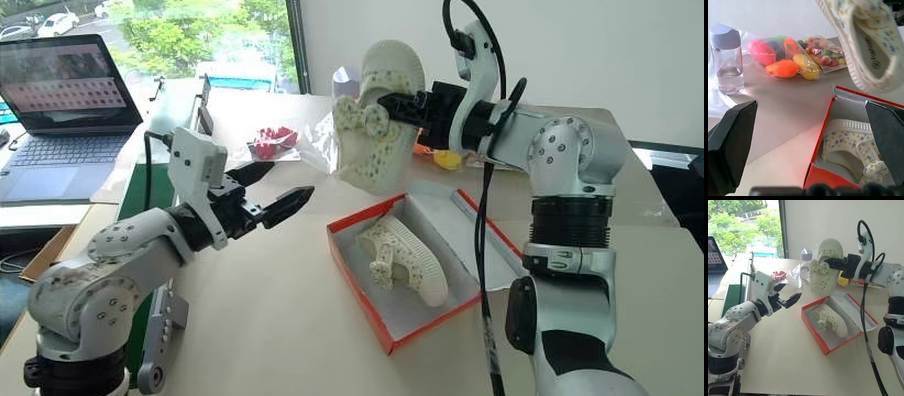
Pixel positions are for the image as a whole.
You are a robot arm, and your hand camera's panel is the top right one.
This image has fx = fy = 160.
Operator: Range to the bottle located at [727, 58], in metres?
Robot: I'd estimate 0.295 metres.
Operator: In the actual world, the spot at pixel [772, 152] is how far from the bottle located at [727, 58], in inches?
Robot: I get 7.6 inches.
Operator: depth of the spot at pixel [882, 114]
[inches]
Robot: 3.3 inches, roughly.
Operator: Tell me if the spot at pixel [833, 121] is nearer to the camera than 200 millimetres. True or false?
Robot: false
